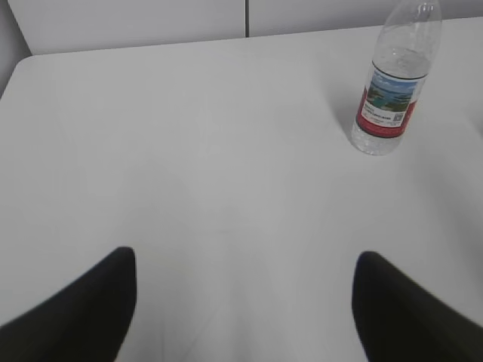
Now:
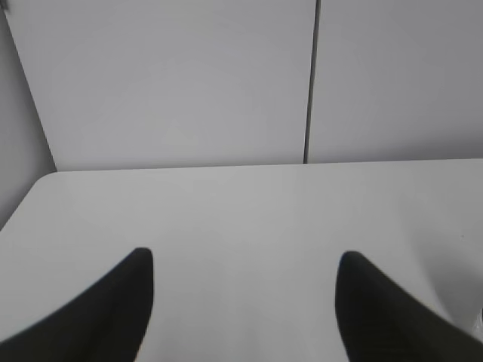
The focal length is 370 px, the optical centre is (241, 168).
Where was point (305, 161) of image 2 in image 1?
[247, 35]
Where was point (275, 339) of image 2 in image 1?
[225, 147]
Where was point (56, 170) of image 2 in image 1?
[31, 53]
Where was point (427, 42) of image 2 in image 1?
out of view
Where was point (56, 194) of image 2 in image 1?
[38, 72]
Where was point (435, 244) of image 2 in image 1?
[339, 84]
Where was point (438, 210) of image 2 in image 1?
[346, 62]
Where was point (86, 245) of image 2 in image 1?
[76, 105]
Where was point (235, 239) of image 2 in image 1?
[193, 93]
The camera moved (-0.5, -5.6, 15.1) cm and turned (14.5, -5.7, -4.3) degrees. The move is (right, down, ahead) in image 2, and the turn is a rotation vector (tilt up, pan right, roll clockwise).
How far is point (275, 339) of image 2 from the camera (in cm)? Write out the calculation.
In image 1: (225, 147)
Lens distortion: small
Without the rotation = (225, 147) rotated by (-14.5, 5.7, 4.3) degrees = (260, 242)
Shift in y = 242 − 339 = -97 px
Pixels from centre = 242 − 168 = 74 px
Depth = (focal length × move down − pixels from centre × move ahead) ÷ shift = (370 × (-5.6) − 74 × 15.1) ÷ (-97) = (-2072 − 1117.4) ÷ (-97) = -3189.4 ÷ (-97) = 32.9 cm
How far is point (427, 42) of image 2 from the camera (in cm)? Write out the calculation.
In image 1: out of view, so can't triangulate
Depth by eye ≈ 50.6 cm
